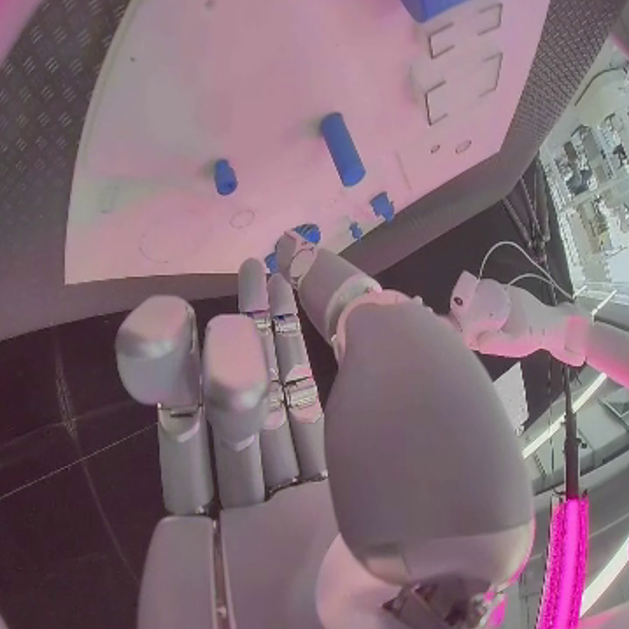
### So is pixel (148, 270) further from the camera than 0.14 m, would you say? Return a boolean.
true

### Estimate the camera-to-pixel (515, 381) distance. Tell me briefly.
Close to 0.926 m.

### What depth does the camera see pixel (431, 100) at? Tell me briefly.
Maybe 0.132 m.

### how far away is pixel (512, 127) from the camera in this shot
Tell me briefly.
0.214 m or so.

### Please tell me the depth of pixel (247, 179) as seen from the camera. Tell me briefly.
About 0.173 m.

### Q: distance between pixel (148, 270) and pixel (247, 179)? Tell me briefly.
0.125 m or so.

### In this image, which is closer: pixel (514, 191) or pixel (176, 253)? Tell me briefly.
pixel (176, 253)

